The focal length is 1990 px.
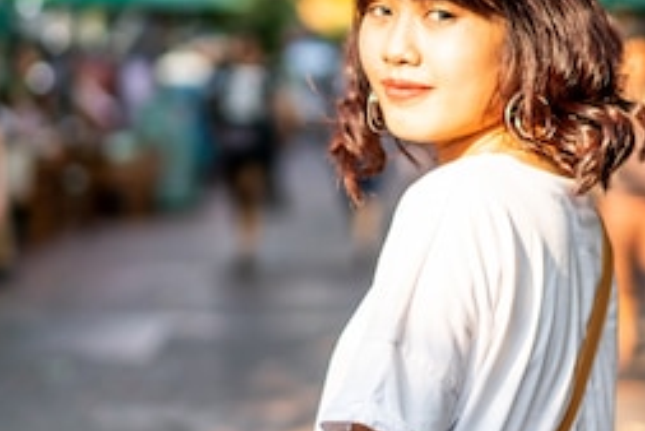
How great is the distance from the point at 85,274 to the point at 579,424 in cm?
1507

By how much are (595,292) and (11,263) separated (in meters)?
15.1

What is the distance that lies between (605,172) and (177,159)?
2339cm

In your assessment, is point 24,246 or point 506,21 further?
point 24,246

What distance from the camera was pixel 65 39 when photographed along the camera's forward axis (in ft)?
113

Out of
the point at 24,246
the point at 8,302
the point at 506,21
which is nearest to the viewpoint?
the point at 506,21

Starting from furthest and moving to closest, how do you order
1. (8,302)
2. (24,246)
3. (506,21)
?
1. (24,246)
2. (8,302)
3. (506,21)

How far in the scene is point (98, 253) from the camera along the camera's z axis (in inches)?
763

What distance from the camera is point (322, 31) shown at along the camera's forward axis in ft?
227

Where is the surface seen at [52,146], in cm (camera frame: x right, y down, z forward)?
(-281, -72, 2087)

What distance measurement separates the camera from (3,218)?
16.5 m

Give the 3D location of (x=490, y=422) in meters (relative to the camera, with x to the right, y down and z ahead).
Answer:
(0.20, 0.24, 2.33)

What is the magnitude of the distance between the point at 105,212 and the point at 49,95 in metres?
4.45

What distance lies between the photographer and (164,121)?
25.5 m

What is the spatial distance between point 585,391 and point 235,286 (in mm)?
13994

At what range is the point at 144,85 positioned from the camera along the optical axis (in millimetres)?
30329

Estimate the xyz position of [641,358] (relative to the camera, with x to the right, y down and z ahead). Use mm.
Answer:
(1899, 852, 11861)

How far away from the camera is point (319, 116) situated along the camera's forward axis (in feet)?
10.3

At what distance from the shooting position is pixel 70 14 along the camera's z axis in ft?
116

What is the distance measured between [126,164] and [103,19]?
1497cm

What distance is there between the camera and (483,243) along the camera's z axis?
7.44 feet
